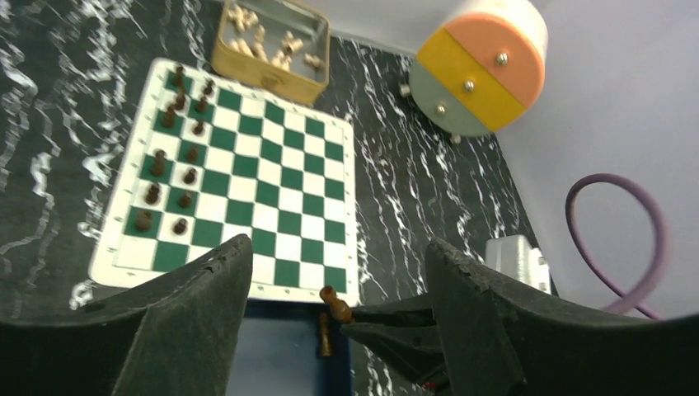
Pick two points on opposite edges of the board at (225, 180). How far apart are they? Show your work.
Physical size: about 33.6 cm
Endpoints: (119, 171), (354, 191)
Size in pixels = sqrt((354 - 119)^2 + (191 - 171)^2) = 236 px
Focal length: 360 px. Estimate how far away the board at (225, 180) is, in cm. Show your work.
Distance from the camera = focal length * physical size / size in pixels = 360 * 33.6 / 236 = 51.3 cm
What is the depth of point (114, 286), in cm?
38.3
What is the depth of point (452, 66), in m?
0.67
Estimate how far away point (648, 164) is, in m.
0.67
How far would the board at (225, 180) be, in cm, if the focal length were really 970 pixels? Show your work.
Distance from the camera = focal length * physical size / size in pixels = 970 * 33.6 / 236 = 138.1 cm
